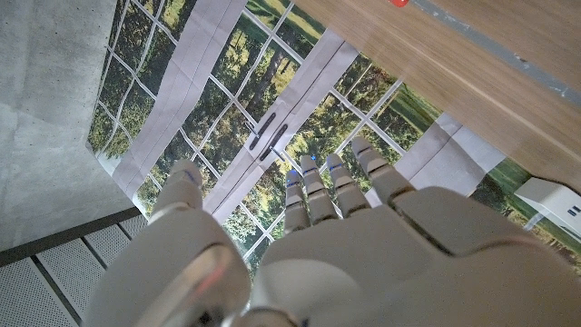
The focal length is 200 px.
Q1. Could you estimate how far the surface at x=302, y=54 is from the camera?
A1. approx. 53 cm

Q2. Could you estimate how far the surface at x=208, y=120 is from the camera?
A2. approx. 64 cm

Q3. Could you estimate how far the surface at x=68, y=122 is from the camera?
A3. approx. 88 cm

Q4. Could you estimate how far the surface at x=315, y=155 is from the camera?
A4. approx. 53 cm

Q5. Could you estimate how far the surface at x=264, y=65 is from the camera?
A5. approx. 57 cm

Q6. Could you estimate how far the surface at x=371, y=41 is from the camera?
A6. approx. 40 cm

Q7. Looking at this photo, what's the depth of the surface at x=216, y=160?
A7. approx. 64 cm

